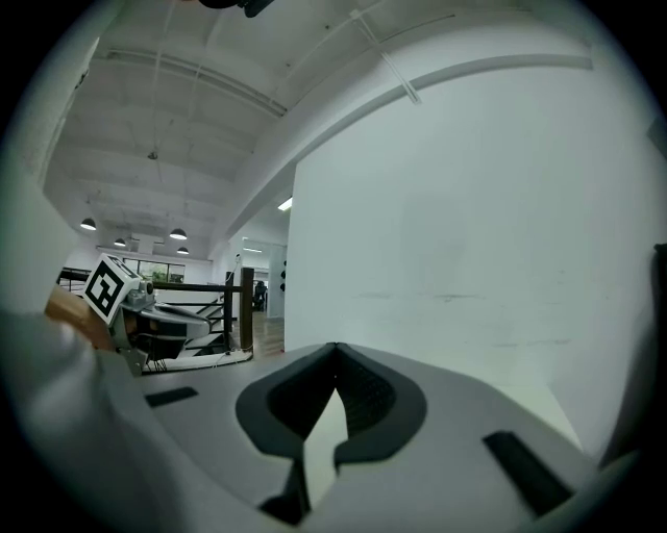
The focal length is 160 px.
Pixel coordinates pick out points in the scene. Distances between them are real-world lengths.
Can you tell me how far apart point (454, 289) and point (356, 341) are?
46.4cm

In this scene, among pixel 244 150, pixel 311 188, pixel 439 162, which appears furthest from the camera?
pixel 244 150

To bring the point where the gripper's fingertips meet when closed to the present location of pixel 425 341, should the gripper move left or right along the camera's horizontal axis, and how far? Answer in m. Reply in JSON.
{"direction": "right", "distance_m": 0.323}

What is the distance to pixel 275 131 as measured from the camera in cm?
185.0

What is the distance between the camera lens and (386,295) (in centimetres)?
61.5

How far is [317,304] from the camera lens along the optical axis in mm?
882

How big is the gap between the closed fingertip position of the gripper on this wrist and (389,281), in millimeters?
550

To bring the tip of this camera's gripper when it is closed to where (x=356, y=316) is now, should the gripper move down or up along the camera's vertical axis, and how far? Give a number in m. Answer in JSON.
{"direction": "down", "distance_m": 0.178}

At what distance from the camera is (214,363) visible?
1462 millimetres

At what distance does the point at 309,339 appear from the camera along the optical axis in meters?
0.904

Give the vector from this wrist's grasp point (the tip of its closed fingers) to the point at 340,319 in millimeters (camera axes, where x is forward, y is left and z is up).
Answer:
(652, -23, -208)

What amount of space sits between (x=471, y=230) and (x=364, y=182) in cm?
54.2

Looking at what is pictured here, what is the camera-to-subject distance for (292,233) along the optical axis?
115.3 centimetres

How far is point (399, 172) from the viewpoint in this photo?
614 mm

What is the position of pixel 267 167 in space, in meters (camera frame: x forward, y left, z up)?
(1.691, 0.877, 1.257)

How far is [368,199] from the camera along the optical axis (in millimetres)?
718

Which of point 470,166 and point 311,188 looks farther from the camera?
point 311,188

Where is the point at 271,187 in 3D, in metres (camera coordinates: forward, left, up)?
(1.666, 0.774, 0.933)

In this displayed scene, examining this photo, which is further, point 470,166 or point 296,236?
point 296,236

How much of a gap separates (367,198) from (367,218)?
0.346 ft

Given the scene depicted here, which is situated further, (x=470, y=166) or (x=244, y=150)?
(x=244, y=150)

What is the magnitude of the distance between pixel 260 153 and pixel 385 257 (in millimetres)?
2860

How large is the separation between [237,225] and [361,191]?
3014 millimetres

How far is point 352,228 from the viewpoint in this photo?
2.510 ft

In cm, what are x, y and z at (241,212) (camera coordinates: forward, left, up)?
(227.5, 157.1, 88.6)

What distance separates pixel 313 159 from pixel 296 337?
4.401 feet

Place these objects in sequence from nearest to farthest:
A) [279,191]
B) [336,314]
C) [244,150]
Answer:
1. [336,314]
2. [279,191]
3. [244,150]
